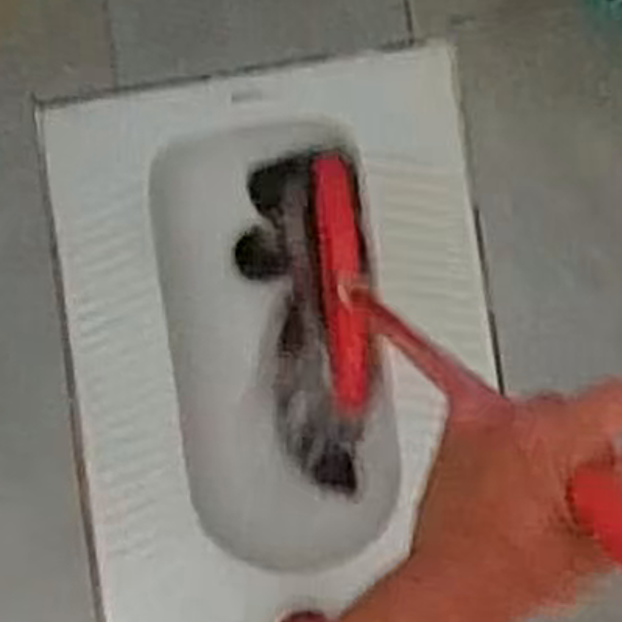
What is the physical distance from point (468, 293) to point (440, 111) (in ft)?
0.63

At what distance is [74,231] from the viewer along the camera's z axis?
4.206ft

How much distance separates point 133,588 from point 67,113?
1.724 feet

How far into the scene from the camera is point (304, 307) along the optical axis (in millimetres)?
1372

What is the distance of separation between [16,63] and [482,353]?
58.3cm

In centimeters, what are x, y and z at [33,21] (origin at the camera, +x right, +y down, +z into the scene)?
(-29.6, -31.0, 123.1)

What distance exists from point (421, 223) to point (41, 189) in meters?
0.42

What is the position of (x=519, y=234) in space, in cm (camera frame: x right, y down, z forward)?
(21.4, -7.9, 126.2)

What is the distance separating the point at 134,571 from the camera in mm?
1268

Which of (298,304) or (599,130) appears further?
(298,304)

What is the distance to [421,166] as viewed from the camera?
4.144 ft

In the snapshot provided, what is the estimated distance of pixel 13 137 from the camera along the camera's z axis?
1.26 meters

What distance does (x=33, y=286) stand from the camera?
128.2 cm

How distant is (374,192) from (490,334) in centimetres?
19.1

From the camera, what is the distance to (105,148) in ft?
4.26

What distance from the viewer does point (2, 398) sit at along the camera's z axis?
4.182 ft

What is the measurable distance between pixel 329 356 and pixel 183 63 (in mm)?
367

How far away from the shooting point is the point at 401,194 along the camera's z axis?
126.4 cm

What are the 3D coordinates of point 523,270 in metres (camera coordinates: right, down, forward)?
(0.217, -0.042, 1.261)
